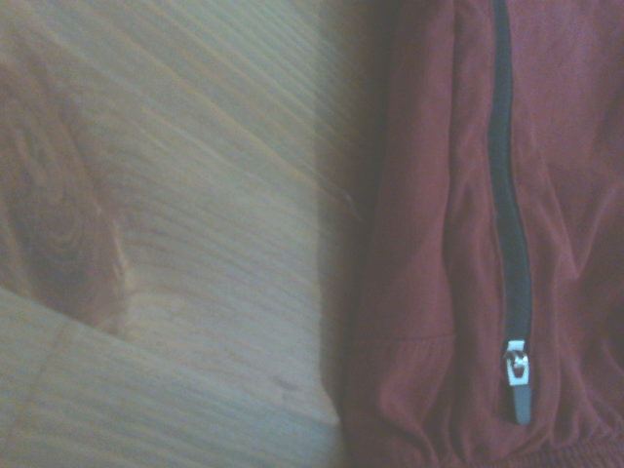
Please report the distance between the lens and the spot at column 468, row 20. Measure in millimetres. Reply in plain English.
Looking through the camera, the spot at column 468, row 20 is about 151 mm away.
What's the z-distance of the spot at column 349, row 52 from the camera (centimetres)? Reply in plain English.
Relative to the camera, the spot at column 349, row 52 sits at a depth of 16.1 cm.
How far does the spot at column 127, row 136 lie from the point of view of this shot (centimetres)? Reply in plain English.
The camera sees the spot at column 127, row 136 at a depth of 12.2 cm.
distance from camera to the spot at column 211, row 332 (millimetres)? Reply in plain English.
The z-distance from the camera to the spot at column 211, row 332 is 128 mm.
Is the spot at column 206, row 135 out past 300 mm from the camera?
no
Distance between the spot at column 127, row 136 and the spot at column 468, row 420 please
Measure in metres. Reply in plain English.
A straight line from the spot at column 127, row 136 to the spot at column 468, row 420 would be 0.102 m long.
